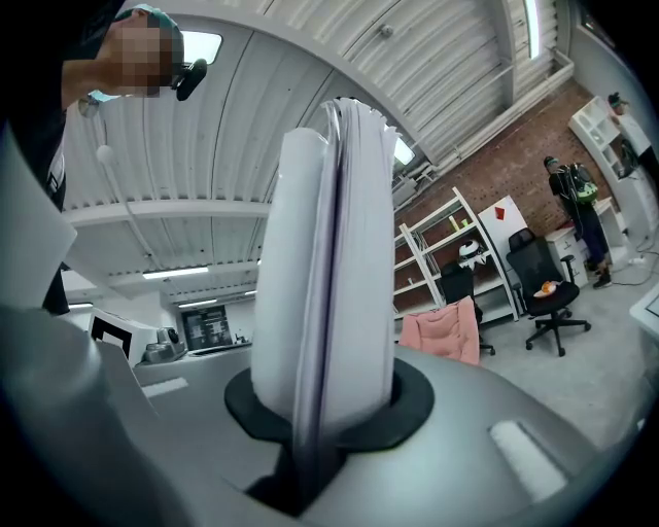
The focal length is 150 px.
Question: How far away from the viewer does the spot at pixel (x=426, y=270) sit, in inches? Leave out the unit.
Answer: 86.1

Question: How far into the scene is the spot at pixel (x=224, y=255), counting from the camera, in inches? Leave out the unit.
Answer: 122.5

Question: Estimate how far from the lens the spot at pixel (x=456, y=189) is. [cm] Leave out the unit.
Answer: 171.8

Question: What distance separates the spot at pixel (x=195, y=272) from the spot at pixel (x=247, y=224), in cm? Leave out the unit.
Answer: 130.4

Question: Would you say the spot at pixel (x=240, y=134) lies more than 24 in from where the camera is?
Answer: yes

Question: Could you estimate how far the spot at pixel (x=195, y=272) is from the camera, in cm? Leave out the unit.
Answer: 225.7

